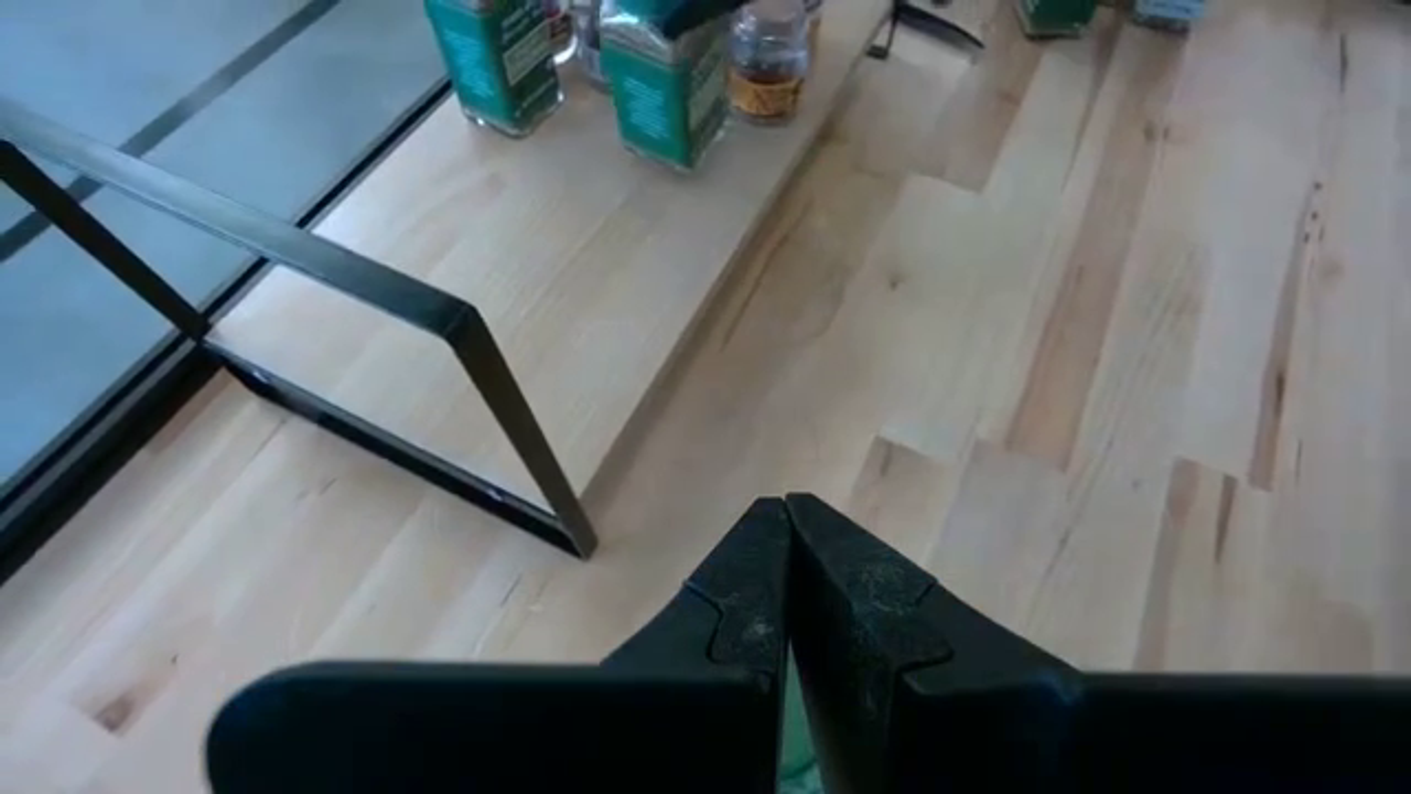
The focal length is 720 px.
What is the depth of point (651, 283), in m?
0.336
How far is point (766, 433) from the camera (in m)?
0.347
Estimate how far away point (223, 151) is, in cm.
162.0
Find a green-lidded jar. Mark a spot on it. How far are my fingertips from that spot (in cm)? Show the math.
Where the fingertips would meet: pixel (775, 529), depth ≈ 11.0 cm
Green-lidded jar: pixel (477, 56), depth ≈ 34.4 cm
Ahead = object depth − fingertip depth = 34.4 − 11.0 = 23.4 cm
Right of the fingertips ≈ -12.3 cm
Down from the fingertips ≈ -18.7 cm
Straight-line distance = √(ahead² + right² + down²) = √(23.4² + (-12.3)² + (-18.7)²) = 32.4 cm
